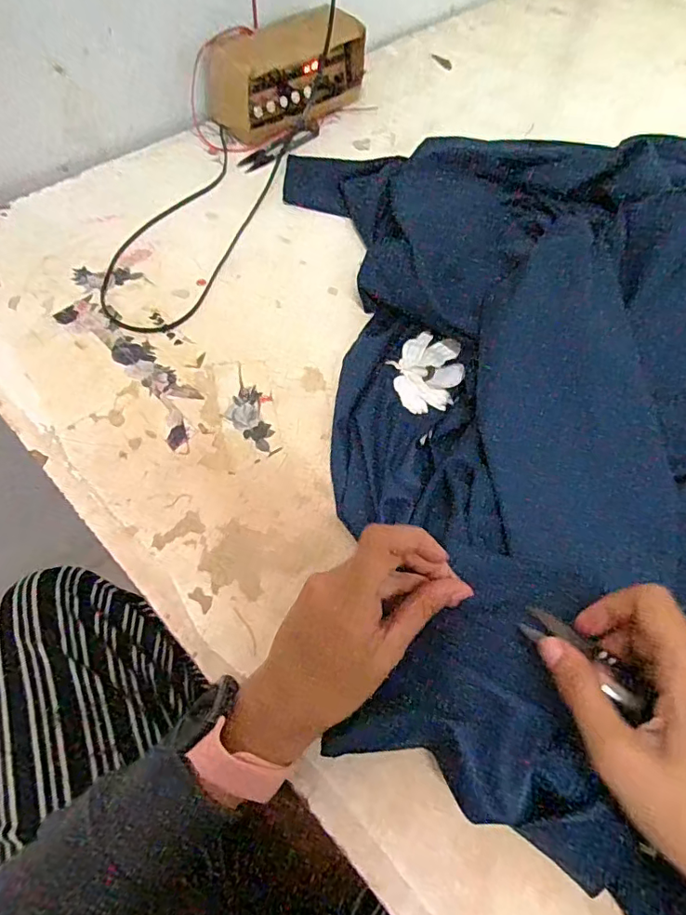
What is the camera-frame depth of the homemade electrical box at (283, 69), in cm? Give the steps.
Opposite edges: (204, 100), (365, 50)
Real span parallel to the image plane ≈ 19.5 cm
Span in pixels = √((365 - 204)² + (100 - 50)²) = 169 px
Focal length ≈ 530 px
Distance from the camera = focal length · real span / span in pixels = 530 · 19.5 / 169 = 61.2 cm
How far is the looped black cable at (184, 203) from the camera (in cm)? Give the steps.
Opposite edges: (224, 130), (110, 323)
Real span parallel to the image plane ≈ 23.1 cm
Span in pixels = √((224 - 110)² + (323 - 130)²) = 224 px
Distance from the camera = focal length · real span / span in pixels = 530 · 23.1 / 224 = 54.7 cm
